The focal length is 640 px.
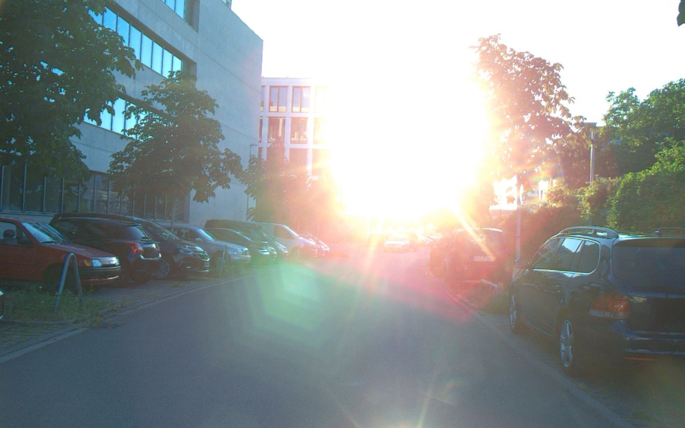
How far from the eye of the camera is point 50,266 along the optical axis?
12.2 meters

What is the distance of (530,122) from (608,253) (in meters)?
6.98

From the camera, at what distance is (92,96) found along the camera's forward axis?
11186mm

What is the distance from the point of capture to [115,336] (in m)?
8.79

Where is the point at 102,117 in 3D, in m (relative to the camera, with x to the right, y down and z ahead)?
(-4.22, -1.62, 11.25)

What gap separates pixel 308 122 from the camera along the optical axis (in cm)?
7273

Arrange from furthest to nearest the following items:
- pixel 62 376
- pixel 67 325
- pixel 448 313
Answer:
pixel 448 313 > pixel 67 325 > pixel 62 376

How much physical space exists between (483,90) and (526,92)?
0.83 m

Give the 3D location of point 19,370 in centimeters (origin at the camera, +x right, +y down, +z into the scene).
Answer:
(-337, 155, 668)

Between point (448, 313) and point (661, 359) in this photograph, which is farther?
point (448, 313)

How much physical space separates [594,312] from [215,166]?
16093 millimetres

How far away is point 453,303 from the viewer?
13.1 metres

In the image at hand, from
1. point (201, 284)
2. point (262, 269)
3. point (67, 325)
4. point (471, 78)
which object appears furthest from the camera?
point (262, 269)

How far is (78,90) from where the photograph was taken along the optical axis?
1086cm

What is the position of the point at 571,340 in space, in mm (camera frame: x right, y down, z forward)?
(2370, 1245, 6553)

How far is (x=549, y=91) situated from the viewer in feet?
40.2

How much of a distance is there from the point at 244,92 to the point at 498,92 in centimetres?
3540

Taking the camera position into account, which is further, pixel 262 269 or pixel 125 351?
pixel 262 269

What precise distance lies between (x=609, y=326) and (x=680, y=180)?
27.7 ft

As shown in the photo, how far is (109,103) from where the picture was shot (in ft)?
36.4

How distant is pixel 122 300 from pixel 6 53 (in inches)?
184

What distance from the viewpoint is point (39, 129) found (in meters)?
9.28
